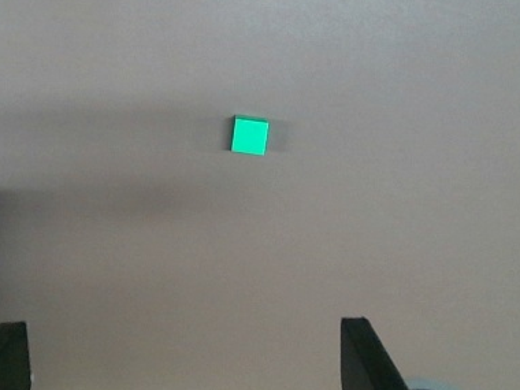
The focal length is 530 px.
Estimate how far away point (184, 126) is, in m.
0.593
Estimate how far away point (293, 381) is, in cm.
65.0
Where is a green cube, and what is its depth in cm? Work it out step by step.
Location: (251, 136)
Edges: (248, 153), (252, 118)
Apparent size = √((252 − 248)² + (153 − 118)²) = 35 px
Physical size ≈ 3.8 cm
Depth = focal length × physical size / apparent size = 530 × 3.8 / 35 = 57.5 cm
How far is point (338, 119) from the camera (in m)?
0.585
